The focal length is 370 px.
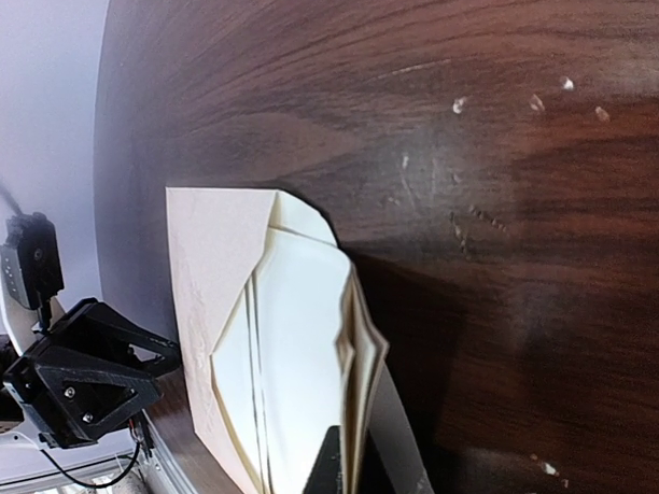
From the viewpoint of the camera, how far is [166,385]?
0.855ft

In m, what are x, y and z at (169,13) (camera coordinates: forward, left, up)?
(0.191, 0.107, 0.154)

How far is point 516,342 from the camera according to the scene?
0.200 ft

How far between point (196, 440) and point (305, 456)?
156mm

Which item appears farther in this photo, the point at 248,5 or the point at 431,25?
the point at 248,5

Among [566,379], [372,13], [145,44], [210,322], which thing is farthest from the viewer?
[145,44]

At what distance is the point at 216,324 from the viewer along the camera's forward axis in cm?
15.5

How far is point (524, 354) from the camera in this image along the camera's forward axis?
0.196ft

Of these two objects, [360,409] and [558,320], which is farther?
[360,409]

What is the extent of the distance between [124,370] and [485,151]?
202 mm

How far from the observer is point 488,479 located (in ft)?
0.217

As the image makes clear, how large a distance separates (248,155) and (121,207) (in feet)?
0.880

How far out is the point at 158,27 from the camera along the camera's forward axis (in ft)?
0.689

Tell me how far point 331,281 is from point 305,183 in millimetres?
29

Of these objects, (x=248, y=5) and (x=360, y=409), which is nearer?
(x=360, y=409)

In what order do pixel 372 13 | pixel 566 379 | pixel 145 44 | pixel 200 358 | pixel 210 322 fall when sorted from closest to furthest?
pixel 566 379, pixel 372 13, pixel 210 322, pixel 200 358, pixel 145 44

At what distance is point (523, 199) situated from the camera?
5.8 cm

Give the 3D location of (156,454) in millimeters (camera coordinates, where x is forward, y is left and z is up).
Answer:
(390, 229, -272)

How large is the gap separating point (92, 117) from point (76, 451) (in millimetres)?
683

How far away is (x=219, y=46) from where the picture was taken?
5.42 inches

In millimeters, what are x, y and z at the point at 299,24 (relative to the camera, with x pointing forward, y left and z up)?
(97, 9, 68)

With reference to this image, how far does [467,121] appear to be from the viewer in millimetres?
64

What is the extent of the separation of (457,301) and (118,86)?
1.336ft
